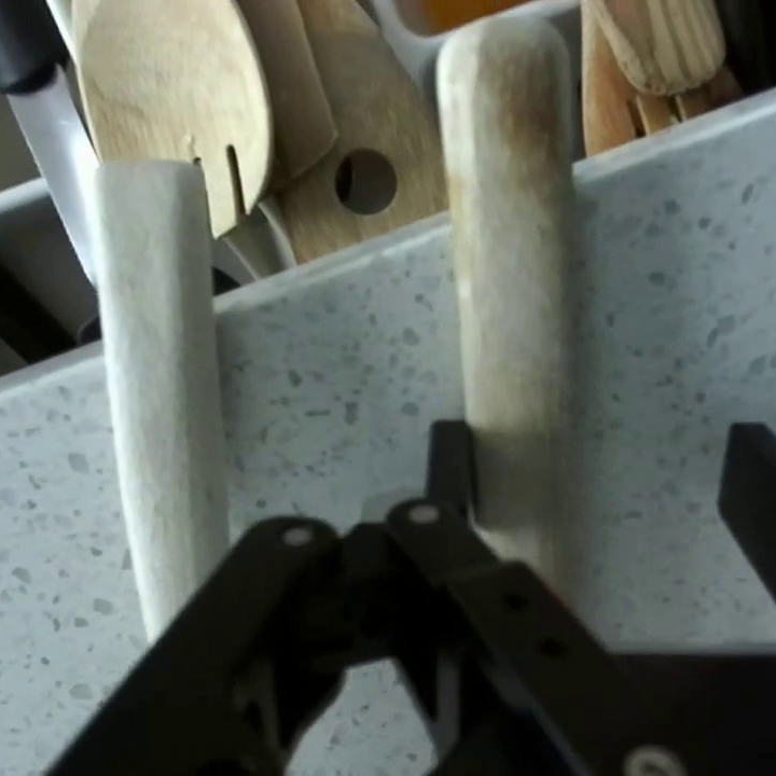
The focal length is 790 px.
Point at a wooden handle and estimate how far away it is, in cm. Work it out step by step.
Pixel: (152, 203)
Edge pixels: (110, 402), (218, 395)
Span in pixels = √((218 - 110)² + (402 - 395)²) = 108 px
Real span ≈ 1.9 cm
Depth = focal length · real span / span in pixels = 790 · 1.9 / 108 = 13.9 cm
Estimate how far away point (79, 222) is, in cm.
24.7
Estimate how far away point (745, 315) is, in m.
0.165
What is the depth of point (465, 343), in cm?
15.3
